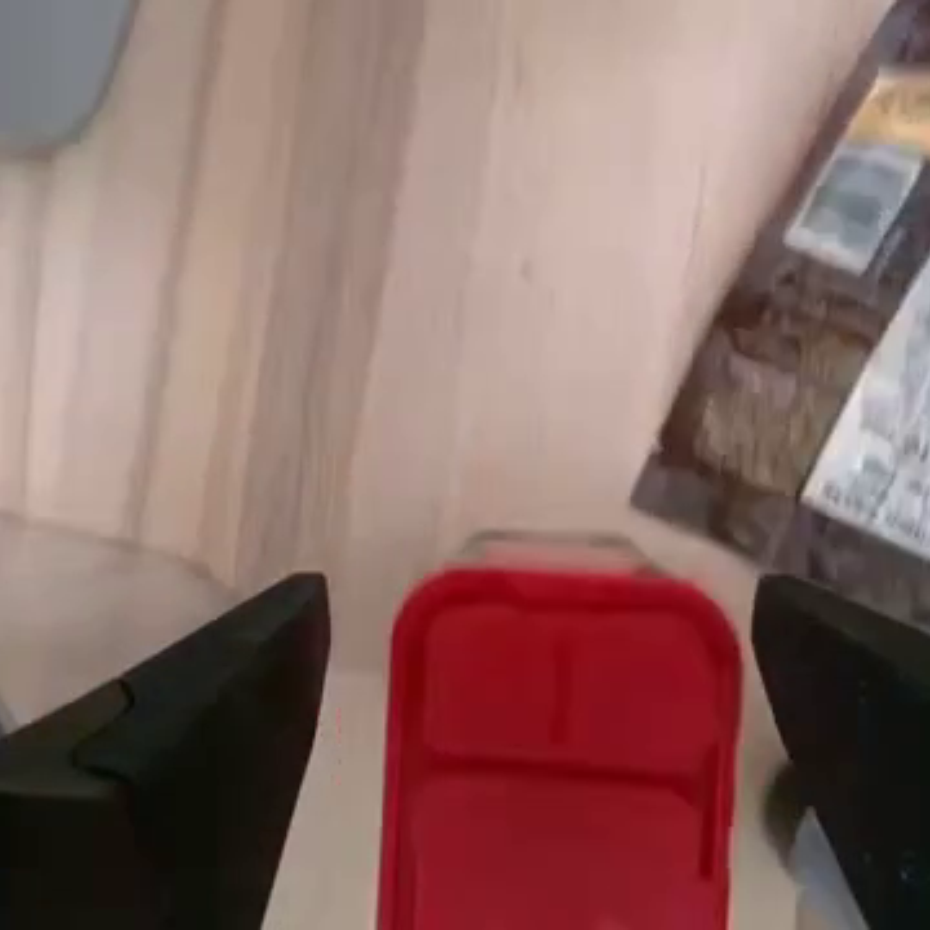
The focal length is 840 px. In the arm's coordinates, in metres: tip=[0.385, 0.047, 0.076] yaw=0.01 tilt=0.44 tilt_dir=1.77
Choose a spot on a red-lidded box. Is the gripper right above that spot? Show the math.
Red-lidded box: pixel (564, 657)
Spot straight below the gripper: (549, 618)
Gap right in the picture: about 0.002 m
Gap up in the picture: about -0.004 m
Picture right, in the arm's axes = (cos(yaw), sin(yaw)) = (cos(0.01), sin(0.01)) = (1.000, 0.010)
Picture up, in the arm's axes = (-sin(yaw), cos(yaw)) = (-0.010, 1.000)
Move = gap right * picture right + gap up * picture up = 0.002 * (1.000, 0.010) + (-0.004) * (-0.010, 1.000) = (0.002, -0.004) m
New position = tip + move = (0.385, 0.047) + (0.002, -0.004) = (0.387, 0.043) m
Distance to move = sqrt(0.002^2 + (-0.004)^2) = 0.004 m
Lined up (within 0.02 m)? 0.004 < 0.02, so yes
